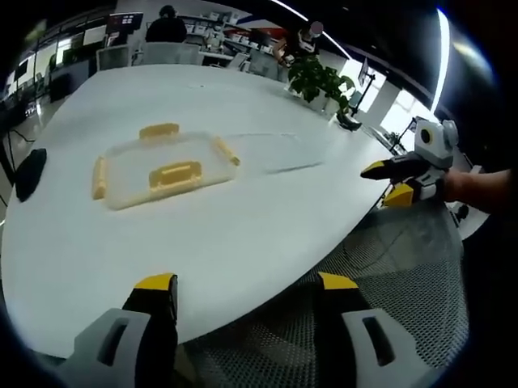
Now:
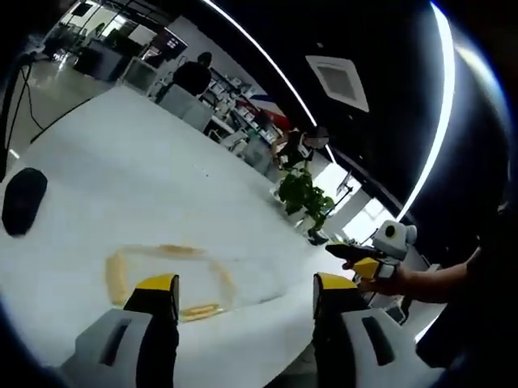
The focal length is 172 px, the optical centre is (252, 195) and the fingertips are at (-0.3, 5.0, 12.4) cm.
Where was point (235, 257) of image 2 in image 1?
[241, 133]
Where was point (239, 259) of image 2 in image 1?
[246, 134]
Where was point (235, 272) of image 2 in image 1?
[240, 145]
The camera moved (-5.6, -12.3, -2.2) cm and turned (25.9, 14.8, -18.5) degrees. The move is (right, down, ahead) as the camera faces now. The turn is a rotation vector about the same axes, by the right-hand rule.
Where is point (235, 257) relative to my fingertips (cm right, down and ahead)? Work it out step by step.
In image 1: (241, 133)
Lens distortion: too large to triangulate
Estimated depth ≈ 36.1 cm
Right of the camera ≈ -3.6 cm
Down from the camera ≈ 13.6 cm
Offset = (right, down, depth) - fingertips = (-3.6, 13.6, 36.1) - (-0.3, 5.0, 12.4) = (-3.3, 8.6, 23.7) cm
Between the fingers? no
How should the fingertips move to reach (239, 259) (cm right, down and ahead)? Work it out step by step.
In image 1: (246, 134)
Lens distortion: too large to triangulate
Estimated depth ≈ 36.5 cm
Right of the camera ≈ -2.8 cm
Down from the camera ≈ 14.4 cm
Offset = (right, down, depth) - fingertips = (-2.8, 14.4, 36.5) - (-0.3, 5.0, 12.4) = (-2.5, 9.4, 24.1) cm
Between the fingers? no
